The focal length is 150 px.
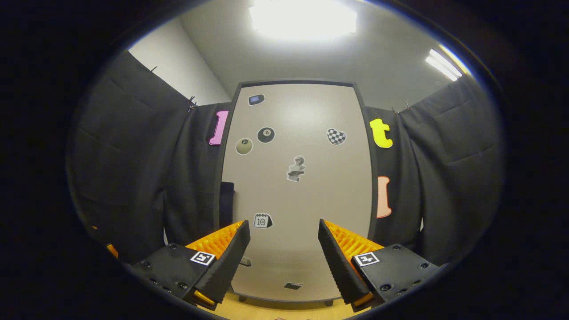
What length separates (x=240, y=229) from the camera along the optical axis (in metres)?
0.12

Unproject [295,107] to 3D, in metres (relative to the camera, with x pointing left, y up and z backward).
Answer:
(-0.027, 0.163, -0.341)

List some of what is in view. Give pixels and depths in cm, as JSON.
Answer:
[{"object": "closed door", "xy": [302, 195], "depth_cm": 28.7}, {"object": "handle", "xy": [226, 204], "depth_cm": 28.6}]

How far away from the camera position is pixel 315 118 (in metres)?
0.33

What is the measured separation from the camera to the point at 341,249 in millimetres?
83

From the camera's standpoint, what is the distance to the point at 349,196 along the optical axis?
27.5 centimetres

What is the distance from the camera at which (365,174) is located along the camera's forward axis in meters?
0.28

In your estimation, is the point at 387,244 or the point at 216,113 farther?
the point at 216,113

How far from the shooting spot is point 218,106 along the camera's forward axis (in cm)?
90.6

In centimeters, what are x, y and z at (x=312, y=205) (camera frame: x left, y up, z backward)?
(-5.6, -10.0, -28.0)

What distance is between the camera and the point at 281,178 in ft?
0.98

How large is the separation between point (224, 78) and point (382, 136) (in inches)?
96.67

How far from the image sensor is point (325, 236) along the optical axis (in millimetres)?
117

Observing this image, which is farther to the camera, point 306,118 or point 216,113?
point 216,113

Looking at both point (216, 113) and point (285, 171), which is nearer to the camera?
point (285, 171)

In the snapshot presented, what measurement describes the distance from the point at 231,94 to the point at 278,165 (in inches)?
102.41

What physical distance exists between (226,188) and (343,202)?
0.853ft

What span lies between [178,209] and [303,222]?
3.239 feet
